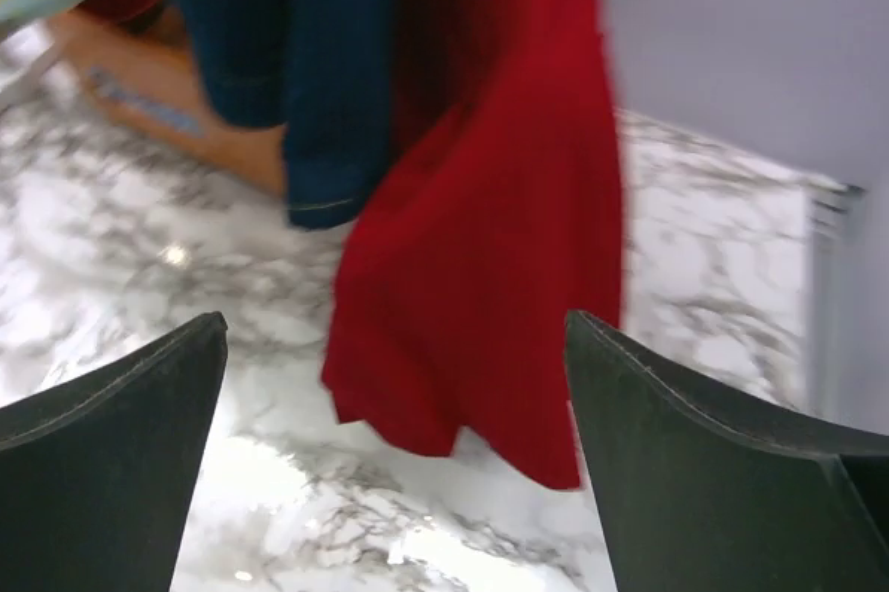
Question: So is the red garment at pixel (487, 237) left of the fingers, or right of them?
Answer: right

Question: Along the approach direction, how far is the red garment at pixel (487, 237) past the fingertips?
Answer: roughly 7.1 cm

